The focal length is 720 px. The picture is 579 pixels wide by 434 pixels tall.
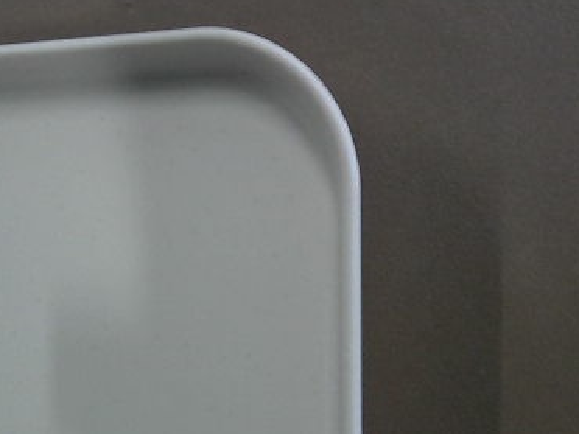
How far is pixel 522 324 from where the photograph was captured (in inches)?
6.48

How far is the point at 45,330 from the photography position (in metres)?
0.181

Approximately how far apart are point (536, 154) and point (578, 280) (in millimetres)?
30

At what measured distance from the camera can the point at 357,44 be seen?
17.6 centimetres

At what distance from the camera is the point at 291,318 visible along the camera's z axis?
0.169 m

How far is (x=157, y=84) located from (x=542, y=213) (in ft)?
0.318

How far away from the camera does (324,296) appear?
16.8 centimetres

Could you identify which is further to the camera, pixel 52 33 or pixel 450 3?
pixel 52 33

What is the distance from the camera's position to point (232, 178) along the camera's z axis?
0.570 ft

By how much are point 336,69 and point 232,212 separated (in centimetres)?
4.4

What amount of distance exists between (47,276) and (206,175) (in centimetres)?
4.8

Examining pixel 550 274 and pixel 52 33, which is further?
pixel 52 33

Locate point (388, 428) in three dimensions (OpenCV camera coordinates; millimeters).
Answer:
(24, 50, 172)

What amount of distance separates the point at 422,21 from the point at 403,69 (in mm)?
12

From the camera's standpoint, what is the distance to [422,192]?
6.74 inches

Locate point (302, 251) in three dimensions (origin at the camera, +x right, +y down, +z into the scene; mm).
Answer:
(3, 8, 169)

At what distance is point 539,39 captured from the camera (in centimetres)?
16.5

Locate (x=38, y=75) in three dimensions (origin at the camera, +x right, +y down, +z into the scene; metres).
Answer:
(-0.063, -0.036, 0.180)

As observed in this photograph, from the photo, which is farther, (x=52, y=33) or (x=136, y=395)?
(x=52, y=33)

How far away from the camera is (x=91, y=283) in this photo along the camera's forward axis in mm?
179

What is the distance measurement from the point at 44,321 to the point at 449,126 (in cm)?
11.1
